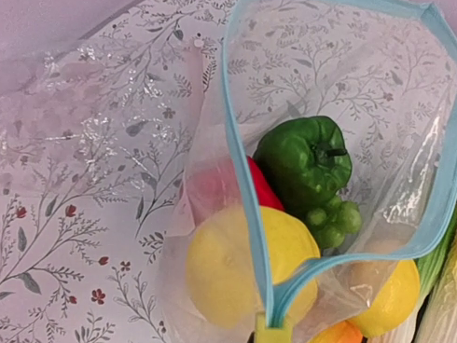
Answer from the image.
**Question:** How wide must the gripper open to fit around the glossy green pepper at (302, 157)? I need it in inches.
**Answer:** I'd say 2.8 inches.

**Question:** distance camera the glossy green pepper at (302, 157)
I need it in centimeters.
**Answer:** Somewhere near 22.8 centimeters.

